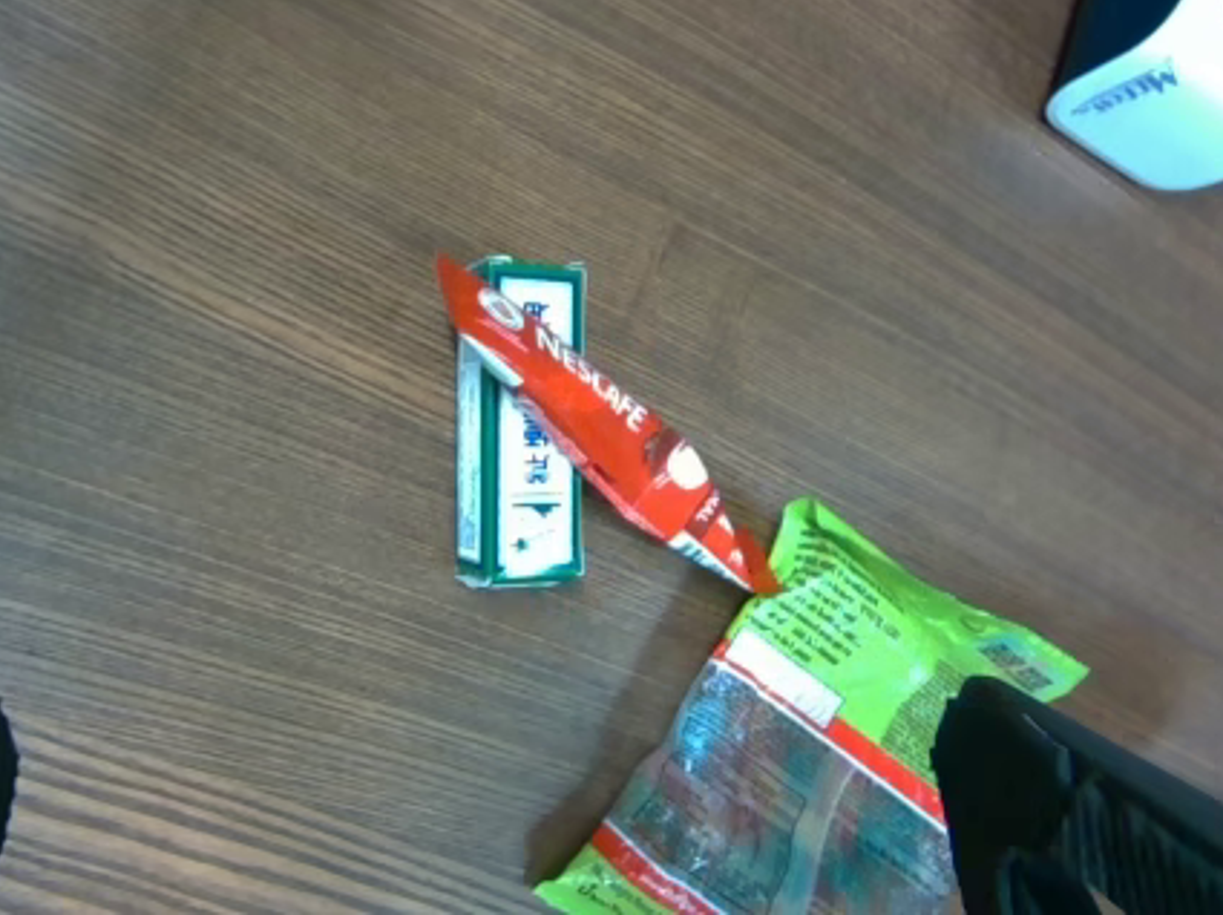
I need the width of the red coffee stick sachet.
I'd estimate 0.027 m.
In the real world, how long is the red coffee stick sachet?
About 0.153 m.
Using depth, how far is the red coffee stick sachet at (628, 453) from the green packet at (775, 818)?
~0.141 m
